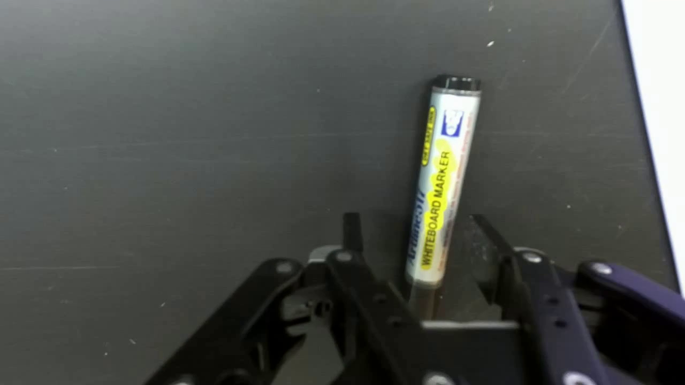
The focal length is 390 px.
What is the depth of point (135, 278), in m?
0.20
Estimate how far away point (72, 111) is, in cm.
16.6
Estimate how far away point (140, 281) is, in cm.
19.6
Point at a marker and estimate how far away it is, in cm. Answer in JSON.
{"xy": [455, 97], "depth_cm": 14.7}
